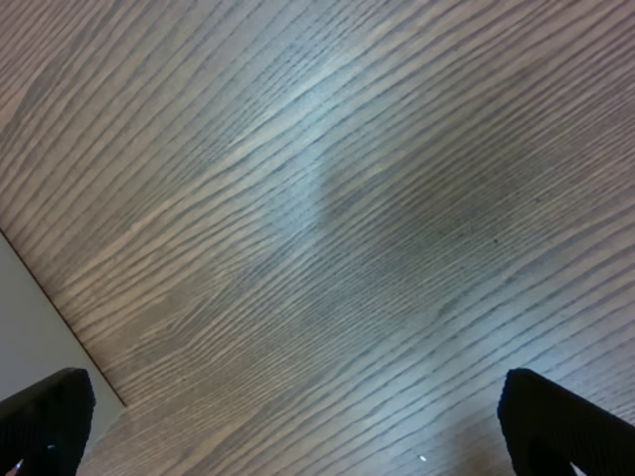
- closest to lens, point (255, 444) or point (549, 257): Point (549, 257).
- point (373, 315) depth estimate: 294 millimetres.
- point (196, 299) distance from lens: 306 millimetres.
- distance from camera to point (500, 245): 273 millimetres.
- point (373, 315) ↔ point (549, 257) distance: 114 millimetres.
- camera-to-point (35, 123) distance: 288 millimetres.
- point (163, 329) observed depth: 316 millimetres.
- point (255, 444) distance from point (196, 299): 126 millimetres.
